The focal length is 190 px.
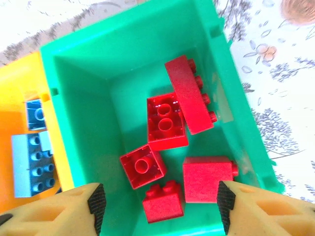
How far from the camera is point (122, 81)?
7.95 inches

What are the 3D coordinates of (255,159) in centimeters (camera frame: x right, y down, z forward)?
(5.3, 2.3, 10.5)

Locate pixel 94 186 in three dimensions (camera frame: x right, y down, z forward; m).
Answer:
(-0.028, 0.030, 0.084)

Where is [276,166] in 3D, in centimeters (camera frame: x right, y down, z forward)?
(10.7, 4.4, 17.2)

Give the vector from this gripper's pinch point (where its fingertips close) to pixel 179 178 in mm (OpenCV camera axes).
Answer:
(19, 24, 94)

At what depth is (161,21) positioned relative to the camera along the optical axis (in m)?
0.13

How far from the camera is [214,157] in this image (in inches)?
6.74

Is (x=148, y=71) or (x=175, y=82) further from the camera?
(x=148, y=71)

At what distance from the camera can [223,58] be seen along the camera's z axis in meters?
0.11

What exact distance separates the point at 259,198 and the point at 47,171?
213mm

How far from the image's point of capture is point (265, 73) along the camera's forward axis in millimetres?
175

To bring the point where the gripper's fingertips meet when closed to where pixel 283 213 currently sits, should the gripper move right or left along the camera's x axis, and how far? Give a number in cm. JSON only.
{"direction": "right", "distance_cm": 4.4}

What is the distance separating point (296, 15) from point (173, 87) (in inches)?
5.10

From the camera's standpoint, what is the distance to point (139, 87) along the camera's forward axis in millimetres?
198

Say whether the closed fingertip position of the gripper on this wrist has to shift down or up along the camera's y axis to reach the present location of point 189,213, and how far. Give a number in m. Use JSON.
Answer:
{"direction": "down", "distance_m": 0.044}

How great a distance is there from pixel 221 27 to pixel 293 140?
0.13 m

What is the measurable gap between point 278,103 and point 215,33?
0.344ft

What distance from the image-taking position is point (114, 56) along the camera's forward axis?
0.522 feet

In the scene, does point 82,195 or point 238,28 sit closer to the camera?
point 82,195

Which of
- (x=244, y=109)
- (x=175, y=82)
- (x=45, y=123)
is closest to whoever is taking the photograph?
(x=244, y=109)

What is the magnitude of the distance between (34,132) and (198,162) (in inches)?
7.44

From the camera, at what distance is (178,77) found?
6.24 inches

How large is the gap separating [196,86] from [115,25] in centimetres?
7.6

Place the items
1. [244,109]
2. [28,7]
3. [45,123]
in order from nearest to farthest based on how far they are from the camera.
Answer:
1. [244,109]
2. [45,123]
3. [28,7]

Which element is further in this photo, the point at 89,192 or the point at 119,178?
the point at 119,178

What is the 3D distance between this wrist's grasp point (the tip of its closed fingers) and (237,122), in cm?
5.5

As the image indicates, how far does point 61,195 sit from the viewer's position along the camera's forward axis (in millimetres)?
76
